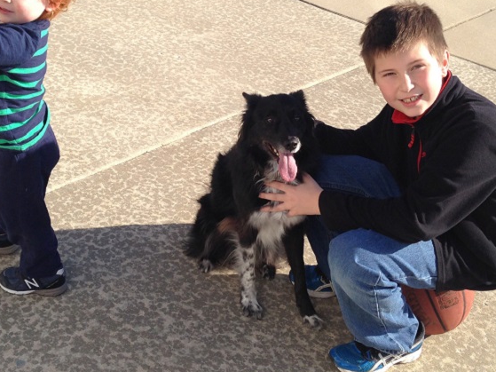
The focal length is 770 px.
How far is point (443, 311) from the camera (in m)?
3.018
